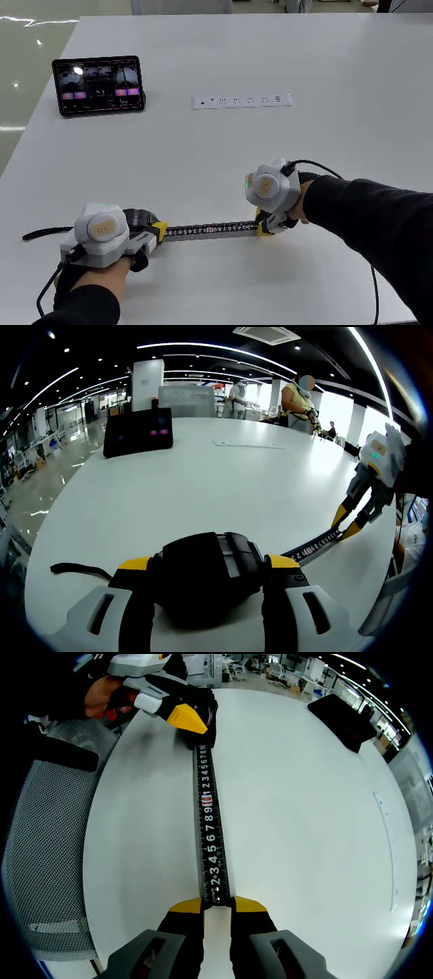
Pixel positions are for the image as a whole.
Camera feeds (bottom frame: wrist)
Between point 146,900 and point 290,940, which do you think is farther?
point 146,900

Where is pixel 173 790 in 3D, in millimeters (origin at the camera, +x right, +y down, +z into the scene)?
(-55, -44, 167)

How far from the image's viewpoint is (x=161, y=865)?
0.14m

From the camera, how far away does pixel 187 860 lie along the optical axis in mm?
139

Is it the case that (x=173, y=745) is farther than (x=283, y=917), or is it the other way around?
(x=173, y=745)

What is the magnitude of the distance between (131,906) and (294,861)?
0.19m

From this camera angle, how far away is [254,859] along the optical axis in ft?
0.46

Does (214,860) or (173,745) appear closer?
(214,860)

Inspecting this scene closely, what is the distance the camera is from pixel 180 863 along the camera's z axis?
139 millimetres

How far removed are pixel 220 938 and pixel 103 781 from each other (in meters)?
0.29

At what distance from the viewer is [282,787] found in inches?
6.63

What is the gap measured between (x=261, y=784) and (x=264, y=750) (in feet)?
0.23

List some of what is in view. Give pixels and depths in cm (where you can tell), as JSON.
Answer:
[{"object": "blade", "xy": [208, 824], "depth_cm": 13.2}, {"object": "grey mesh chair", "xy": [47, 858]}]

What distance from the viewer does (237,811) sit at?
15.7 centimetres

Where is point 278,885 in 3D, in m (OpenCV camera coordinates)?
(0.062, 0.061, 0.130)

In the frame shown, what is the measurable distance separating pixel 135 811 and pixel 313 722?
45.0cm

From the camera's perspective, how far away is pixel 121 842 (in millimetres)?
146

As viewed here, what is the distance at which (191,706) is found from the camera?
5.47 inches
